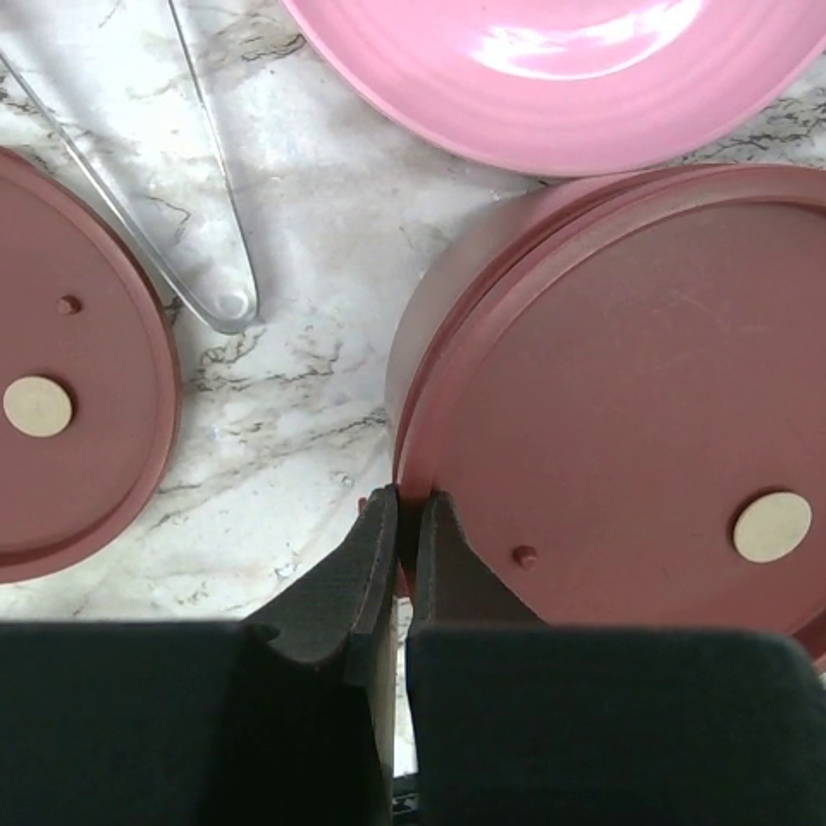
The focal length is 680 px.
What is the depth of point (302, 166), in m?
0.219
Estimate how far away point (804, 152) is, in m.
0.239
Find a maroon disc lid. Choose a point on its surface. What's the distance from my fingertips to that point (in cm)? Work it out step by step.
Where the fingertips would meet: pixel (415, 506), depth: about 14.9 cm
Maroon disc lid: pixel (36, 377), depth: about 21.7 cm
Ahead = object depth - fingertip depth = 21.7 - 14.9 = 6.8 cm
Right of the fingertips: about -12.6 cm
Down from the fingertips: about -3.3 cm
Distance = sqrt(ahead^2 + right^2 + down^2) = sqrt(6.8^2 + (-12.6)^2 + (-3.3)^2) = 14.7 cm
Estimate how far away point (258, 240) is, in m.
0.225
